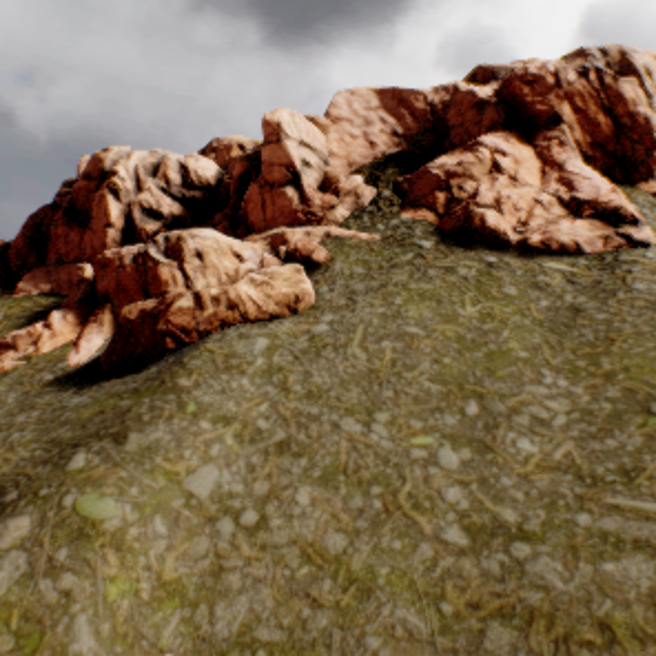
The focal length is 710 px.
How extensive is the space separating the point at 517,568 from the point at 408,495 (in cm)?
448

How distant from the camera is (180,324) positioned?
34.6m

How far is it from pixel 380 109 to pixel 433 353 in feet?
97.4

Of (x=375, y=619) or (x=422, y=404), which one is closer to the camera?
(x=375, y=619)

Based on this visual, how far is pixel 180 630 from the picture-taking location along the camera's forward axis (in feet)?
69.0

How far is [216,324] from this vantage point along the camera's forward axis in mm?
34973

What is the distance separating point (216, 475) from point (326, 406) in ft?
18.6

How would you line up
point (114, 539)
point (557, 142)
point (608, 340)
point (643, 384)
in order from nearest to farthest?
point (114, 539)
point (643, 384)
point (608, 340)
point (557, 142)

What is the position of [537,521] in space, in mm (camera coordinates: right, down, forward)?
(6637, 5994, 23860)

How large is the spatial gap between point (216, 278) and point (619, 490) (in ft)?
88.2

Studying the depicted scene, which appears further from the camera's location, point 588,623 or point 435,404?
point 435,404

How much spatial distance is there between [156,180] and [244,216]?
32.9 ft

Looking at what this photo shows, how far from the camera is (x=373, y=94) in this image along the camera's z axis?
5682 centimetres

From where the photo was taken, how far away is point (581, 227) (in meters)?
42.7

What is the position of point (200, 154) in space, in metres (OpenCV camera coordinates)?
(-11.95, -16.44, 64.30)

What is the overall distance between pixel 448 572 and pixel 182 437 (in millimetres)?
10921

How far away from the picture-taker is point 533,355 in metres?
32.8

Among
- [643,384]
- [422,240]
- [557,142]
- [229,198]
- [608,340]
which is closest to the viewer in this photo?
[643,384]

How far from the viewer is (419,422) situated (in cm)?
2896

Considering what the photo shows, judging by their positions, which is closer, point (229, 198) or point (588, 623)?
point (588, 623)

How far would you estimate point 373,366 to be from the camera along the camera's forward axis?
32122 millimetres

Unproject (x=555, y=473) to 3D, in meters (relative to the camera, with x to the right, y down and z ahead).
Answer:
(7.89, 4.87, 25.91)

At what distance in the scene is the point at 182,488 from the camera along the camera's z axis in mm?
25341
